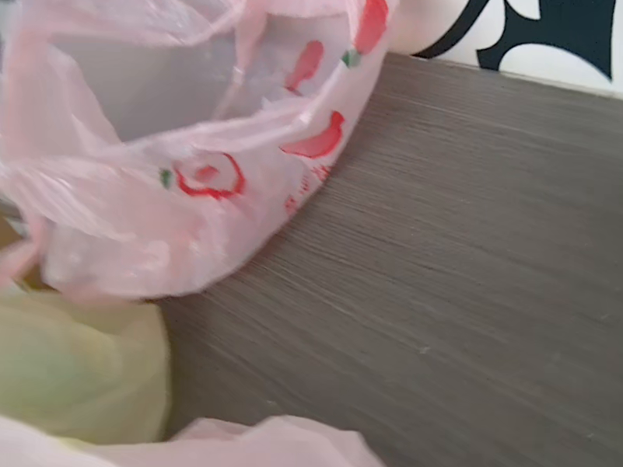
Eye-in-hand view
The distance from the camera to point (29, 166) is 38.8 centimetres.
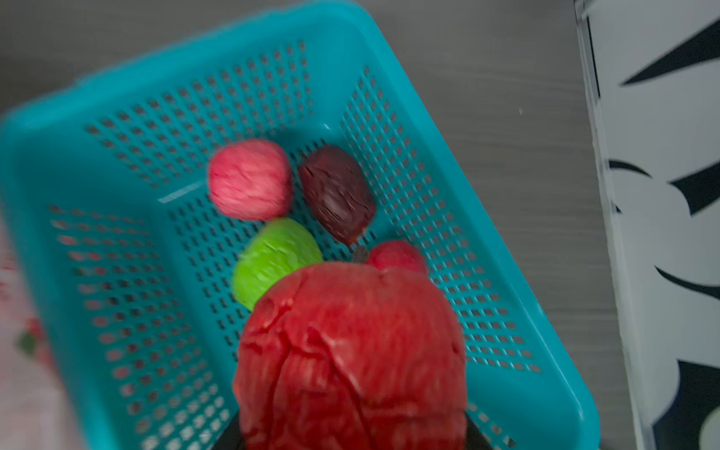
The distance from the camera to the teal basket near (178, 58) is 18.2 centimetres.
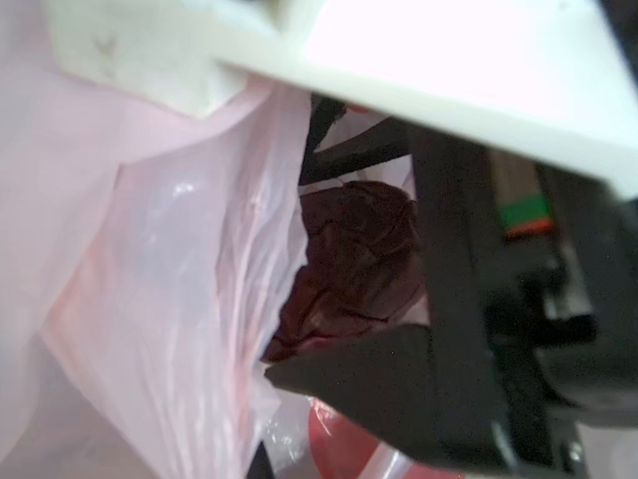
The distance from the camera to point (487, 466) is 6.8 centimetres.
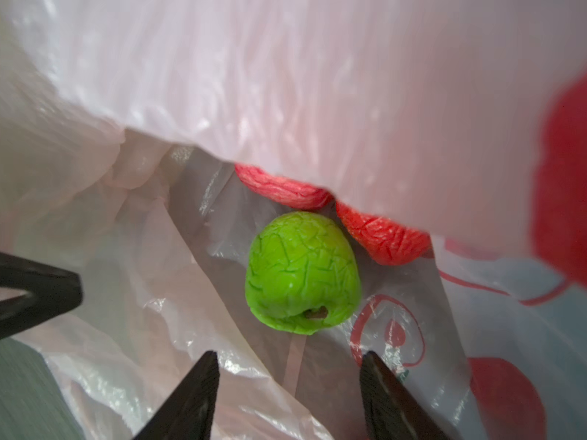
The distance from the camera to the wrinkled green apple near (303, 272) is 10.5 centimetres.
